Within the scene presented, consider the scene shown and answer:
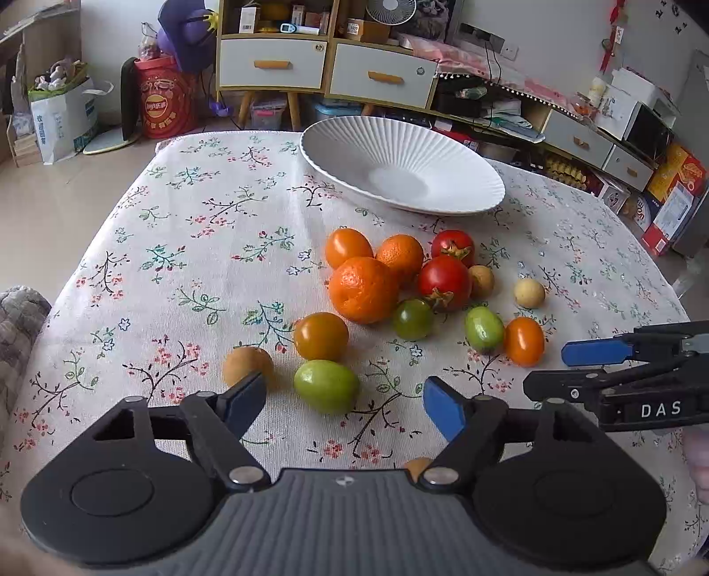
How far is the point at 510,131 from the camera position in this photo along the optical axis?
1061mm

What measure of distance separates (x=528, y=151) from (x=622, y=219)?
33.26 inches

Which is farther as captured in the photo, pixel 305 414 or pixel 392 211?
pixel 392 211

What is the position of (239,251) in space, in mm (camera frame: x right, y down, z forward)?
(-79, -39, 238)

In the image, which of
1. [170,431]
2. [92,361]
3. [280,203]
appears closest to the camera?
[170,431]

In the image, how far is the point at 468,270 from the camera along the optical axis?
21.9 centimetres

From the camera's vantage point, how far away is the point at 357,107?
1.08 m

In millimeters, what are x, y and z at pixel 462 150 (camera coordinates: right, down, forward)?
(140, -181, 344)

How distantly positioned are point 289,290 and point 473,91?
117.5 cm

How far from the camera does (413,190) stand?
0.32m

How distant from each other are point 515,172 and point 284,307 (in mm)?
429

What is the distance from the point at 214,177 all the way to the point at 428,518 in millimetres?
338

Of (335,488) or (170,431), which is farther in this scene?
(170,431)

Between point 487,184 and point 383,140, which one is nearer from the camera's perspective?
point 487,184

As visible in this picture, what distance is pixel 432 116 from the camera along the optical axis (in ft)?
3.60

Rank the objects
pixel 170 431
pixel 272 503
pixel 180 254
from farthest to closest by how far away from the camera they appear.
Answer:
pixel 180 254
pixel 170 431
pixel 272 503

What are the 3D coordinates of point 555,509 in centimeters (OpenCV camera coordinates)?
(3.9, 3.8, 4.2)

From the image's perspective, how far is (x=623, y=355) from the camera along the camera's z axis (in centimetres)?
15.7

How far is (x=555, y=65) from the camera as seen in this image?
1.02 meters

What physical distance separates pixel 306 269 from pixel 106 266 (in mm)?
162

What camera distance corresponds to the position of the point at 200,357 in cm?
17.8

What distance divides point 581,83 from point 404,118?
41.48 inches

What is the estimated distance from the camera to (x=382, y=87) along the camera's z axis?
974 millimetres
